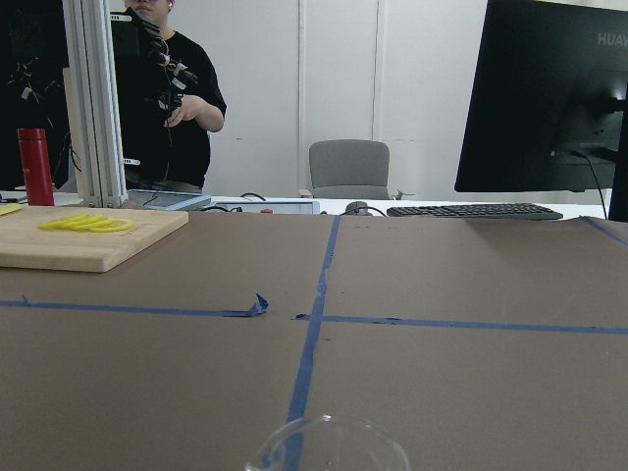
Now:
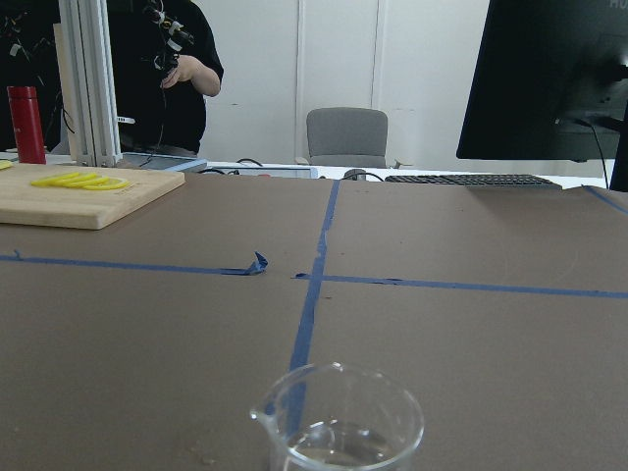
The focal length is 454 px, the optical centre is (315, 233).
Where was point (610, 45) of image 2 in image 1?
[601, 79]
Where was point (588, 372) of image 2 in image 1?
[584, 413]
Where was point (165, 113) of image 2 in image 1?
[170, 149]
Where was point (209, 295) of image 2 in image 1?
[211, 339]
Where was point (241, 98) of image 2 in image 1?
[245, 133]
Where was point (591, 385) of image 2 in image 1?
[587, 426]
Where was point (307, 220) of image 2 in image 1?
[308, 258]
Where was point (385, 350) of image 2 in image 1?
[383, 393]
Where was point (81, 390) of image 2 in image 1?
[85, 439]
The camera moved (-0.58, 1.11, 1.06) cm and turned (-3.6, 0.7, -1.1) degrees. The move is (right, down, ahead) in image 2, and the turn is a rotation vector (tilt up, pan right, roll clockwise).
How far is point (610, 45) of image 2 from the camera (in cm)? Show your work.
Match in image 1: (601, 79)
Lens distortion: small
Without the rotation = (601, 79) rotated by (3.6, -0.7, 1.1) degrees = (603, 53)
Shift in y = 53 - 45 = 8 px, too small to triangulate
Depth by eye ≈ 76.4 cm
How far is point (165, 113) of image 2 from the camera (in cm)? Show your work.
Match in image 1: (170, 149)
Lens distortion: small
Without the rotation = (170, 149) rotated by (3.6, -0.7, 1.1) degrees = (164, 116)
Shift in y = 116 - 113 = 3 px, too small to triangulate
Depth by eye ≈ 170.6 cm
